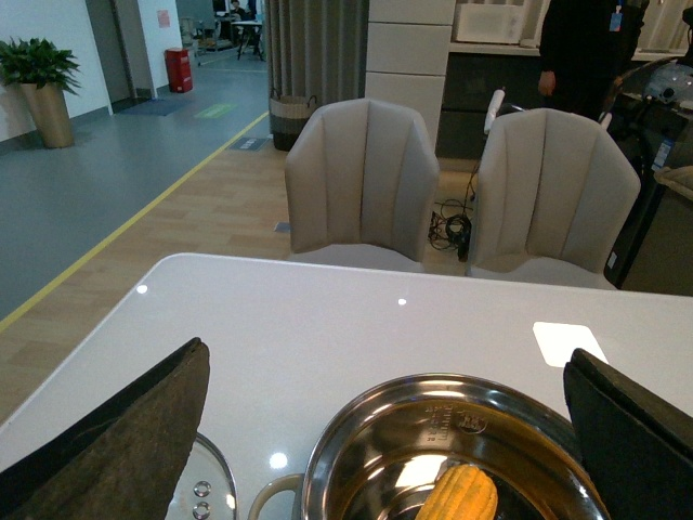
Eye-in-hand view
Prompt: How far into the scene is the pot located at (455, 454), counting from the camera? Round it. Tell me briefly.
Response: Maybe 16 inches.

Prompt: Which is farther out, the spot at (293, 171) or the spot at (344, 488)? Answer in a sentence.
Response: The spot at (293, 171) is further.

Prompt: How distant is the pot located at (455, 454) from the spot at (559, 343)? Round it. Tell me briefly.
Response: Around 13 inches.

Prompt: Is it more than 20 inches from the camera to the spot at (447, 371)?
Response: yes

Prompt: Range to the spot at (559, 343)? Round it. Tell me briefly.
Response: 26 inches.

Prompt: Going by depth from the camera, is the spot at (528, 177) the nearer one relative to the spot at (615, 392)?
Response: no

